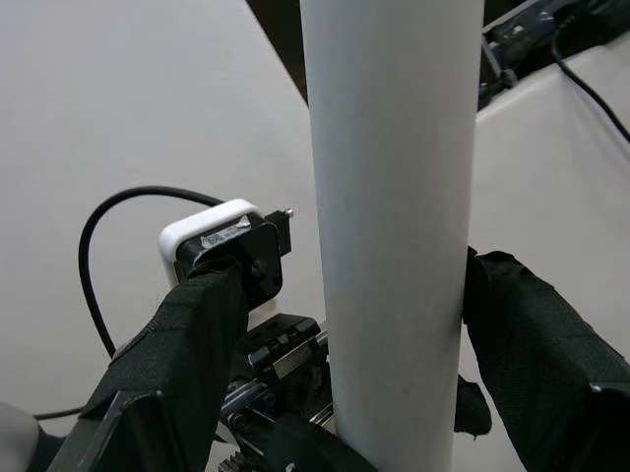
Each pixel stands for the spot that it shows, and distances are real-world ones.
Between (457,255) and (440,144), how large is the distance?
2.4cm

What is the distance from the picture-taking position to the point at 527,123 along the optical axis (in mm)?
408

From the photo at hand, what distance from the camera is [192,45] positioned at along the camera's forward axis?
535mm

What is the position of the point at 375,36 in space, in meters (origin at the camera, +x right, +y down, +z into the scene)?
(0.010, -0.032, 0.066)

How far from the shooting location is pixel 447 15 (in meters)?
0.07

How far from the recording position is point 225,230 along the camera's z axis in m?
0.18

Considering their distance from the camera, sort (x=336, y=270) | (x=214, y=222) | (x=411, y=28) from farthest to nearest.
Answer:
(x=214, y=222), (x=336, y=270), (x=411, y=28)

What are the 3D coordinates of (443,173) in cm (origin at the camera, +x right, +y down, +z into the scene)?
(2.5, -1.1, 7.8)

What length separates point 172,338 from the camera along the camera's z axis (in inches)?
2.65

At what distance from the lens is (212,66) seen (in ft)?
1.77

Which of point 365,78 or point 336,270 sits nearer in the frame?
point 365,78

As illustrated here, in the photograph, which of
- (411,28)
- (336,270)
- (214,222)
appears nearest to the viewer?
(411,28)

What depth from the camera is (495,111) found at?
0.41 metres

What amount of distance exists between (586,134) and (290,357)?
395 millimetres

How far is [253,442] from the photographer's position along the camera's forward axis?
161mm

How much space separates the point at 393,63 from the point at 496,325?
0.05 metres

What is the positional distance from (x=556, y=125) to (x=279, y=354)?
383mm

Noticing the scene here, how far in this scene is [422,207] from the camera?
0.254 feet

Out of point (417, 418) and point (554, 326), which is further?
point (417, 418)

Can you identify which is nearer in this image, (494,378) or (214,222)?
(494,378)

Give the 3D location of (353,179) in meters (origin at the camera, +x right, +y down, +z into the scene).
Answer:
(0.008, -0.010, 0.076)

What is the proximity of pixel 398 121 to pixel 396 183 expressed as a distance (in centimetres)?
1.1

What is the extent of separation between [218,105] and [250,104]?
0.04 m
